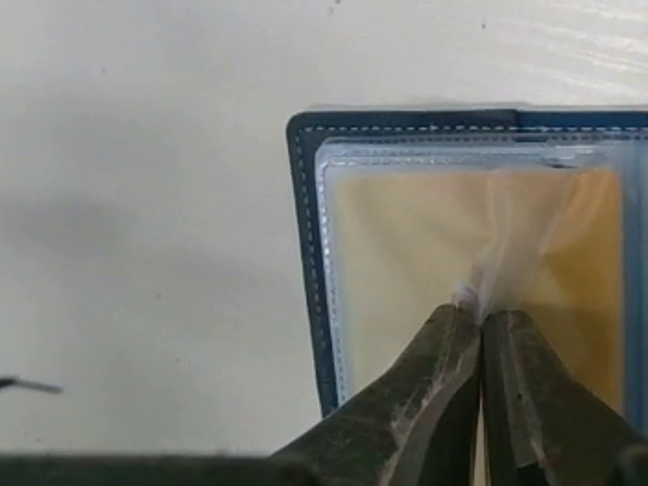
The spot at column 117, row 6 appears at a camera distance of 8.6 inches.
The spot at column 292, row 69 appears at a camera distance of 7.4 inches.
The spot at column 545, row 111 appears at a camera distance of 6.0 inches.
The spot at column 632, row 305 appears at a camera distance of 5.6 inches.
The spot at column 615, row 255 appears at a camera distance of 5.4 inches.
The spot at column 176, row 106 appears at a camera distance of 8.5 inches.
